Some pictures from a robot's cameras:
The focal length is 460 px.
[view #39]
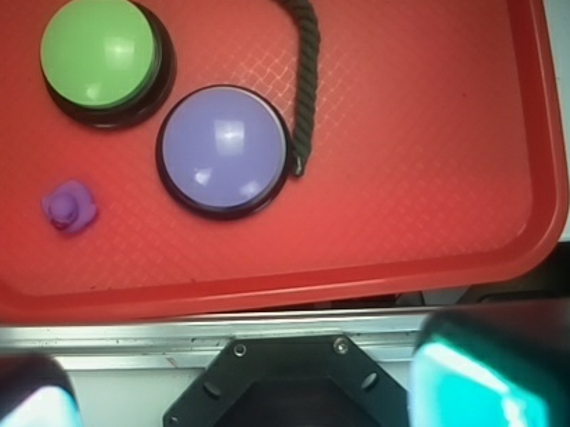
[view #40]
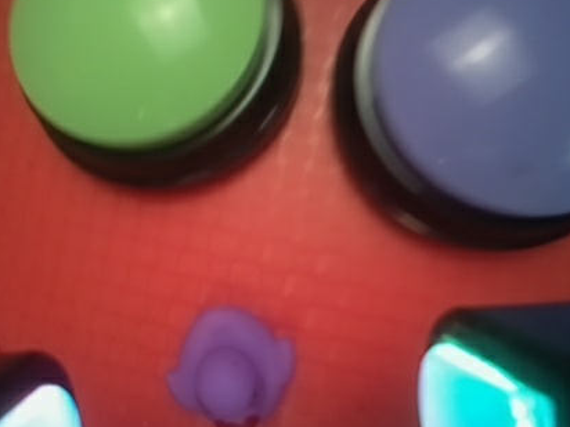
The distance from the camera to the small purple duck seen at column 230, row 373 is 4.6 inches.
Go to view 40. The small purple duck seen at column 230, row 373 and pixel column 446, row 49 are 3.8 inches apart.
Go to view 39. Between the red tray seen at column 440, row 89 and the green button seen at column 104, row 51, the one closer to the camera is the green button.
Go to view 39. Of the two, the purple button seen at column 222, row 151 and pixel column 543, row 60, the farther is pixel column 543, row 60.
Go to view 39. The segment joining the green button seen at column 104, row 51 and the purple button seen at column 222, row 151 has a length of 3.7 inches.
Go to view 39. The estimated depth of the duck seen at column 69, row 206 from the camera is 10.8 inches.
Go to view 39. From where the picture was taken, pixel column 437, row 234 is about 12.4 inches away.
